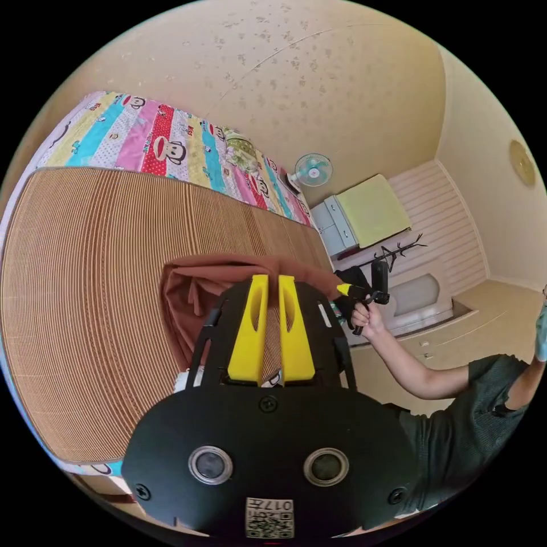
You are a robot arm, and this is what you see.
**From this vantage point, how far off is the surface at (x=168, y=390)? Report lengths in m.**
0.28

